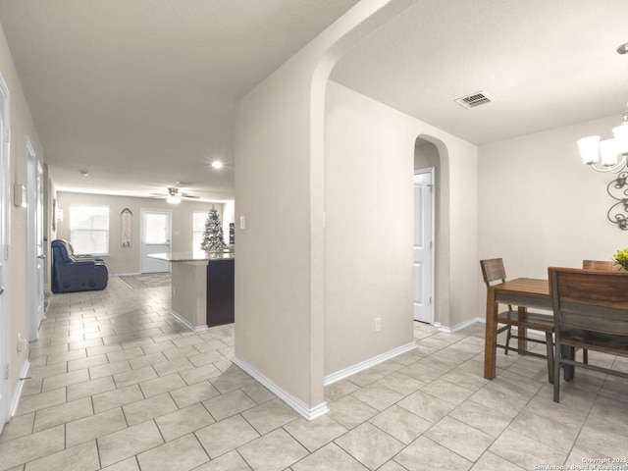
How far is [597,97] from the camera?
2.81 m

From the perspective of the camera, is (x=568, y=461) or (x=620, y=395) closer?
(x=568, y=461)

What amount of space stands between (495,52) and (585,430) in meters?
2.40

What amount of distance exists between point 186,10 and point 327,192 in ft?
4.61

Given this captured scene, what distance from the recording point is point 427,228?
4145 mm

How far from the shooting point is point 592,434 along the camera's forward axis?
72.6 inches

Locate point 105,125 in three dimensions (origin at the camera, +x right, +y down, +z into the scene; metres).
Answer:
(-2.33, -1.23, 3.58)

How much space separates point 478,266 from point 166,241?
9133mm

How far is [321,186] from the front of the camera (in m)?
2.08

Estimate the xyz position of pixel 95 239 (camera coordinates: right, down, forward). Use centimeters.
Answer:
(-625, 13, 917)

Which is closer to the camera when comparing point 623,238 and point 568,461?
point 568,461

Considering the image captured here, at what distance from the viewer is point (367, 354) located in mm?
2814

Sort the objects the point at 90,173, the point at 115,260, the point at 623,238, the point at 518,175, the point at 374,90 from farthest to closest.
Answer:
1. the point at 115,260
2. the point at 90,173
3. the point at 518,175
4. the point at 623,238
5. the point at 374,90

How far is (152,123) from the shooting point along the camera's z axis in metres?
3.51

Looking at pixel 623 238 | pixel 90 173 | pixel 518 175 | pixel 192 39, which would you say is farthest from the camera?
pixel 90 173

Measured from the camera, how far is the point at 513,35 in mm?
1944

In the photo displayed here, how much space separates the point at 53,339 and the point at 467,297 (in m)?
4.90

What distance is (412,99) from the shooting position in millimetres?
2859

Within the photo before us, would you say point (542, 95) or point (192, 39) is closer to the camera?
point (192, 39)

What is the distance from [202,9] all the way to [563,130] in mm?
3854

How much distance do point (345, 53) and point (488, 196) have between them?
303cm

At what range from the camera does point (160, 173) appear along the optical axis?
20.5ft

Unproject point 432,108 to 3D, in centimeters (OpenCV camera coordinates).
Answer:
(113, -121, 305)
